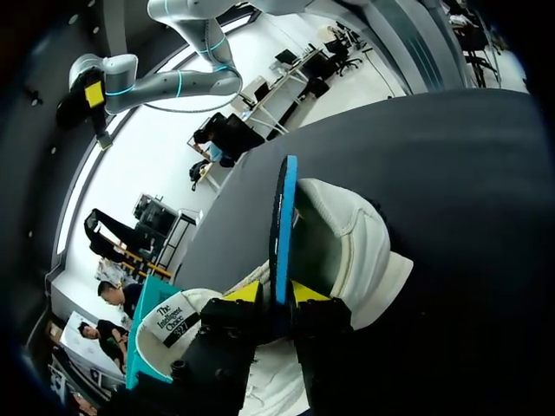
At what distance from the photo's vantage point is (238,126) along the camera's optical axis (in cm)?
196.0

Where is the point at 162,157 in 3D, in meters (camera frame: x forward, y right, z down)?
(2.443, -1.824, -0.887)

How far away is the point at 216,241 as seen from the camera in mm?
531

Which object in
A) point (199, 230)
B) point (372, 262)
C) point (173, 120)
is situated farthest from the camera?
point (173, 120)

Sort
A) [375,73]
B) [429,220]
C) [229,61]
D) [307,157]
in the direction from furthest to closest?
[375,73] > [229,61] > [307,157] > [429,220]

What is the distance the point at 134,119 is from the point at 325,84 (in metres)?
3.516

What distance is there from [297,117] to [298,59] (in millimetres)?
1737

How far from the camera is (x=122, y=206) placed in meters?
2.183

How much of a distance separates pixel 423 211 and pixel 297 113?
3.705 metres

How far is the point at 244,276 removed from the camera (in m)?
0.322

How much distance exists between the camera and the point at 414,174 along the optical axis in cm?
16.8

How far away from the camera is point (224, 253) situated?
43.8 cm

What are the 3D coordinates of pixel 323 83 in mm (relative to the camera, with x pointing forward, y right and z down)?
(2791, 897, -2466)

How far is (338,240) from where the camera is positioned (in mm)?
103

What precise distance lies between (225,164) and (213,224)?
6.050 ft

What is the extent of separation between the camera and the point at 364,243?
0.100 meters

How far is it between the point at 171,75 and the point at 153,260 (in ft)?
8.155

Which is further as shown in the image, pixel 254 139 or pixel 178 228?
pixel 178 228

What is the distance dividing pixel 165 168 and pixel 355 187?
3.014 meters

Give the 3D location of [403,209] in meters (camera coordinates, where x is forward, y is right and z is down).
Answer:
(0.163, 0.138, -0.003)

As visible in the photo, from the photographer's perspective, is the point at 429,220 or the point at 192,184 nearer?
the point at 429,220

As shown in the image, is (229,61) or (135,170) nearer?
(229,61)

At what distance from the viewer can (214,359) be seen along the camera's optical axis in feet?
0.167
